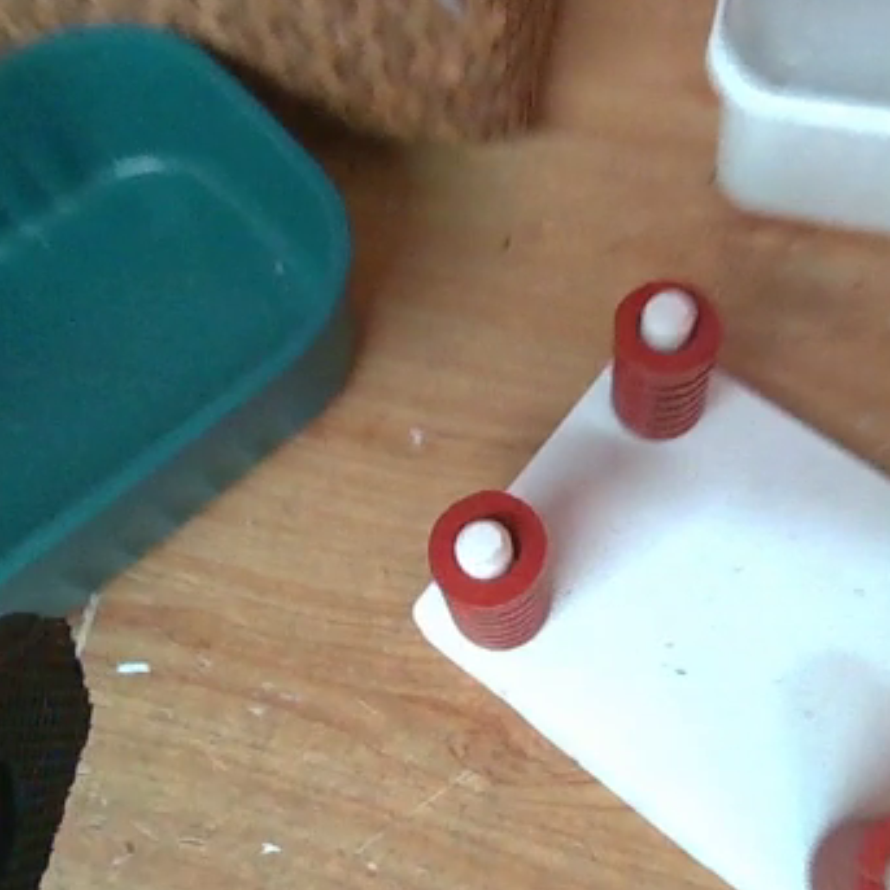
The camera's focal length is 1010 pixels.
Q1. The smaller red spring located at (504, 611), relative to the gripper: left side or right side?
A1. The smaller red spring located at (504, 611)? left.

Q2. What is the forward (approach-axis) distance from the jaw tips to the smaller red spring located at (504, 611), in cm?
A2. I'd say 12.0 cm.

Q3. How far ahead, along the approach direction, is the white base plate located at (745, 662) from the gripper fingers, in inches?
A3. About 5.5 in.

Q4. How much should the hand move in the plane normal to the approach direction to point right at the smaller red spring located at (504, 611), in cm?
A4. The gripper should go 1.3 cm left and 10.8 cm down.

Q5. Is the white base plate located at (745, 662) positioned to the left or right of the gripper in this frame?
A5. Right, I think.

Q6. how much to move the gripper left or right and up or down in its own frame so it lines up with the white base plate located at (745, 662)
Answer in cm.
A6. In gripper coordinates, pointing the fingers straight at the white base plate located at (745, 662) calls for a shift of 5.4 cm right and 14.5 cm down.

